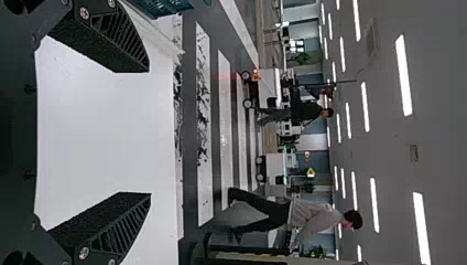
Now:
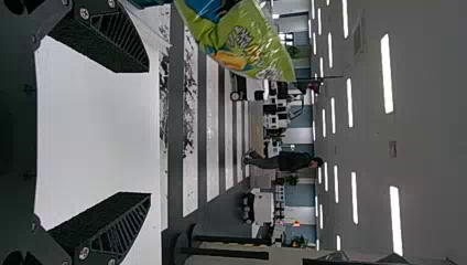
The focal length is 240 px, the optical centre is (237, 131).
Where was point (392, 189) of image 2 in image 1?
[416, 196]
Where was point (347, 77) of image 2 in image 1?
[361, 81]
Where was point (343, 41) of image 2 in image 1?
[355, 44]
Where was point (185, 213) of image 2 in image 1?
[201, 222]
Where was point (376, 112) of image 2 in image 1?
[393, 115]
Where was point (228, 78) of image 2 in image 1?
[240, 86]
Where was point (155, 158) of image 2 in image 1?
[170, 166]
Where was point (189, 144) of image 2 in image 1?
[203, 152]
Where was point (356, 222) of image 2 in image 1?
[377, 231]
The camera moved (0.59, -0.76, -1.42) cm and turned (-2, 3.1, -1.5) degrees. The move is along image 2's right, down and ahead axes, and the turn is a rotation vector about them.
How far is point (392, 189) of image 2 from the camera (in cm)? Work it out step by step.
In image 1: (416, 196)
Lens distortion: small
Without the rotation = (416, 196) rotated by (2, -3.1, 1.5) degrees = (394, 189)
Parallax in x = 394 - 392 = 2 px, too small to triangulate
Depth by eye ≈ 364.5 cm
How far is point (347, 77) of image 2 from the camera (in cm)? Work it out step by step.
In image 1: (361, 81)
Lens distortion: small
Without the rotation = (361, 81) rotated by (2, -3.1, 1.5) degrees = (347, 77)
Parallax in x = 347 - 347 = 0 px, too small to triangulate
Depth by eye ≈ 628.9 cm
